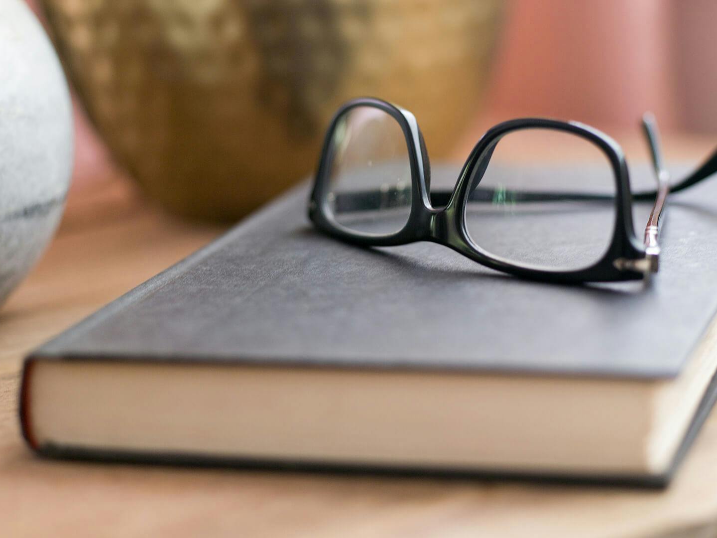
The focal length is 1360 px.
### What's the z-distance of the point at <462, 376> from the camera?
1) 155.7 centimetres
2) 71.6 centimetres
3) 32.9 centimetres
3

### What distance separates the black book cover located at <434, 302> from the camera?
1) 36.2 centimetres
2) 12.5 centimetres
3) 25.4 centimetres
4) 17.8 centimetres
1

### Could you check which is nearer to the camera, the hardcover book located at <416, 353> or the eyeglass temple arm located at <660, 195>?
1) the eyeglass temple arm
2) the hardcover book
2

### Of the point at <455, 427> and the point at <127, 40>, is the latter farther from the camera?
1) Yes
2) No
1

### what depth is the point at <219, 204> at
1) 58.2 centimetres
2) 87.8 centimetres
1

